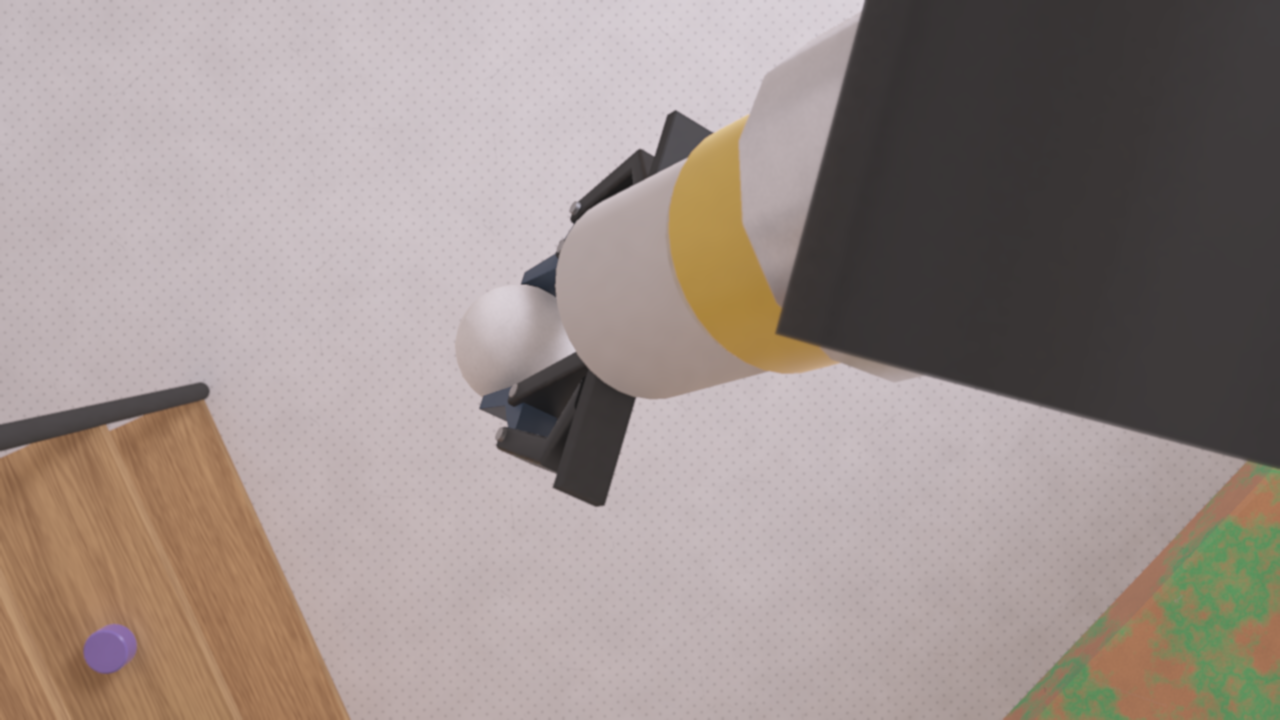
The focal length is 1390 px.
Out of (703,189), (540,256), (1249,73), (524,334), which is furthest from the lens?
(540,256)

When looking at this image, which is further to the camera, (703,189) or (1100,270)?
(703,189)

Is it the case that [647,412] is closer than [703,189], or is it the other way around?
[703,189]

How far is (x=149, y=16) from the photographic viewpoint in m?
1.370

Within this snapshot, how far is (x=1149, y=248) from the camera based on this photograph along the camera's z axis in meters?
0.216

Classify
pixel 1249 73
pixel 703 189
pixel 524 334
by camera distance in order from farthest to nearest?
pixel 524 334 → pixel 703 189 → pixel 1249 73

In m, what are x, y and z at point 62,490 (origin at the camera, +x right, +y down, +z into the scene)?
(-0.465, 0.105, 1.122)

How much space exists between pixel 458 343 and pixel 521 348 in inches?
1.00

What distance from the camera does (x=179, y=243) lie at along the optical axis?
138.1cm

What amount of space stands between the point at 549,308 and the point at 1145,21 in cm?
27.6

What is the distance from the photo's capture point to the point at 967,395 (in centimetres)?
138.7

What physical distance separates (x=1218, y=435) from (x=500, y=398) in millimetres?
274

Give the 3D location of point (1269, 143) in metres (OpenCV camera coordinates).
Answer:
(0.097, -0.034, 0.216)

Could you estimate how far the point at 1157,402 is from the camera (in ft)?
0.714

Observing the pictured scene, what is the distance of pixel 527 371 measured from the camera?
1.515 ft

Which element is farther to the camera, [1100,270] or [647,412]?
[647,412]

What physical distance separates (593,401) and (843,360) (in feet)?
0.352

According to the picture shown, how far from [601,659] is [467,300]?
38.5cm

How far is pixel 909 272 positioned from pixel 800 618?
1.203 meters

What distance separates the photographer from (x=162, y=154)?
54.19 inches

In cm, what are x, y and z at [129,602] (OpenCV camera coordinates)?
(-41.3, 19.6, 112.7)

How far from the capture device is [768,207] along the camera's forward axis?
0.295 m

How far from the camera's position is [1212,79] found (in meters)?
0.215
